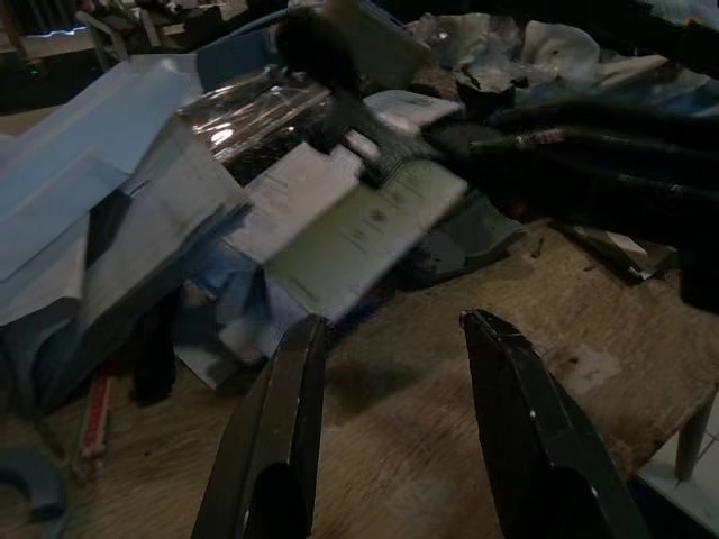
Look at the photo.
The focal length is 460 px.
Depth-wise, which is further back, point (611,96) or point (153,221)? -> Point (611,96).
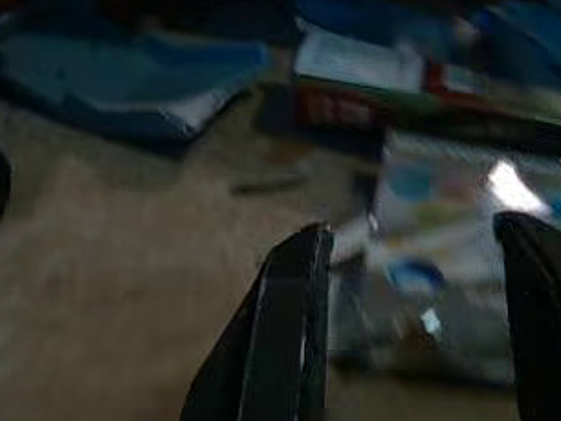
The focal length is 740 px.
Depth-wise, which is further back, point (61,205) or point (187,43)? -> Point (187,43).
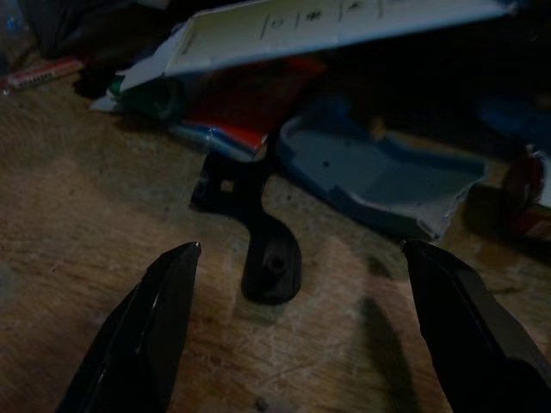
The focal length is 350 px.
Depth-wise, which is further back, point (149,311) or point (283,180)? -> Point (283,180).
